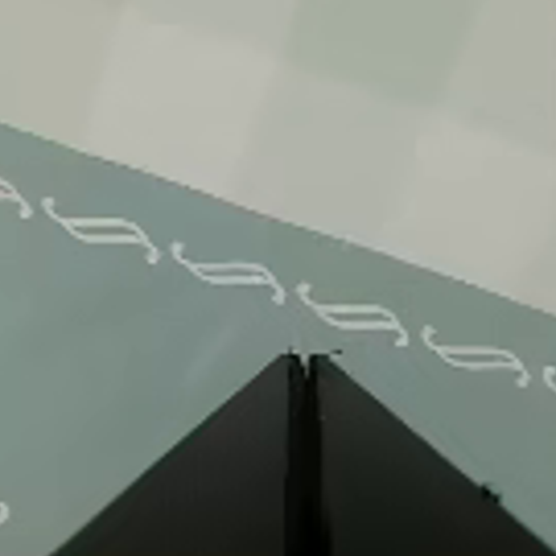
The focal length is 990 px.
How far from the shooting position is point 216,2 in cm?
23.6

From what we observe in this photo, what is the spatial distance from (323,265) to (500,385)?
0.06 m

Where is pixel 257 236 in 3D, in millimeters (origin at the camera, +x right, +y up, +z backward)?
(-5, 11, -260)

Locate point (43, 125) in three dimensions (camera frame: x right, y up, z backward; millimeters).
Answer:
(-60, 39, -253)

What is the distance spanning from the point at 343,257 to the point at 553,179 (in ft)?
0.19

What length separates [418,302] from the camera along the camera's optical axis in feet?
0.86

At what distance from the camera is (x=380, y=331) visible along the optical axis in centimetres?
26.6

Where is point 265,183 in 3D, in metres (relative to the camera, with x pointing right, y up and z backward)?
(-0.003, 0.024, -0.253)

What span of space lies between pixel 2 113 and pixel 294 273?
0.09 meters

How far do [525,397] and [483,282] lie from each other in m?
0.04

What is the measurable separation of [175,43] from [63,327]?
0.09 meters

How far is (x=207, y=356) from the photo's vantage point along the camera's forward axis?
274 millimetres

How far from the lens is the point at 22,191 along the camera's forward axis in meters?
0.26

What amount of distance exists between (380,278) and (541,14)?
7.8cm

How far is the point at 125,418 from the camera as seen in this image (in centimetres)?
28.4

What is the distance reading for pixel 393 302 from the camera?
263mm

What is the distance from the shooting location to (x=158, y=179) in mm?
256

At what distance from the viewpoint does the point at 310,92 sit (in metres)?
0.24
